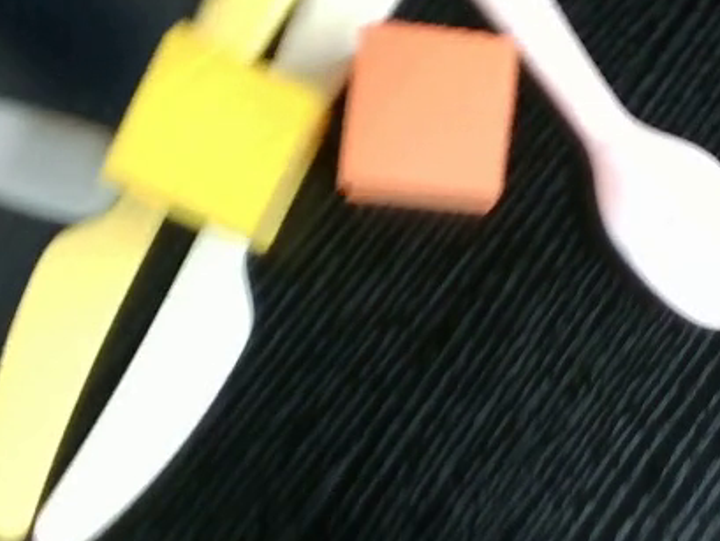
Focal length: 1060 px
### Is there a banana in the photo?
No, there is no banana in the photo.

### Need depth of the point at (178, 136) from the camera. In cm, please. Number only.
25.1

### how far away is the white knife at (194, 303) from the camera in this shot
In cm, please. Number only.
27.8

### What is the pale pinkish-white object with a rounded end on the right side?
It is a spoon.

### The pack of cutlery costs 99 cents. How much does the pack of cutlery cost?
The pack of cutlery costs 99 cents.

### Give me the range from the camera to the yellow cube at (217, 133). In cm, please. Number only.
25.1

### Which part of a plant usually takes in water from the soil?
The roots usually take in water from the soil.

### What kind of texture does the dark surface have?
The dark surface is covered in fine parallel ridges.

